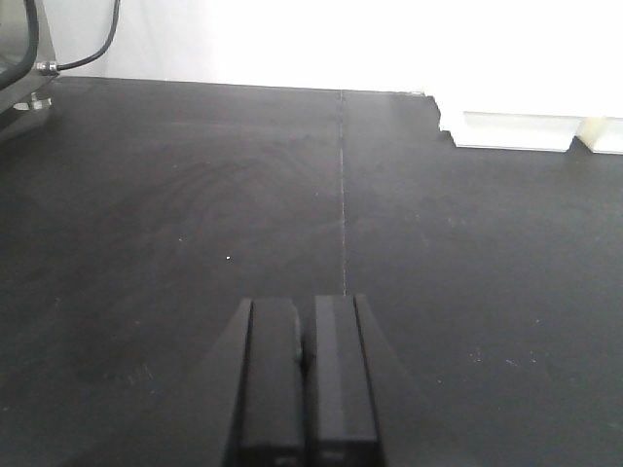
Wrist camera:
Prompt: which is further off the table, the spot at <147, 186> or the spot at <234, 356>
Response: spot at <234, 356>

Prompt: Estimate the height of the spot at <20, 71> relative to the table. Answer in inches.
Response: 2.4

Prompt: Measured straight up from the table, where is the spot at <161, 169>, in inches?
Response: 0.0

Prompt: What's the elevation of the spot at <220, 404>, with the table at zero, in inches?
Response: 6.8

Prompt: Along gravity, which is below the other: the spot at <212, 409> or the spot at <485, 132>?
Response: spot at <485, 132>

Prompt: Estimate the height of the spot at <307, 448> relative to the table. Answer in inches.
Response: 6.7

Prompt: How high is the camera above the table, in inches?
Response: 9.4

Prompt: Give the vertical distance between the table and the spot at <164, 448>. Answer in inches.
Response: 7.0

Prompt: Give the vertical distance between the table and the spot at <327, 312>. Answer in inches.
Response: 6.5

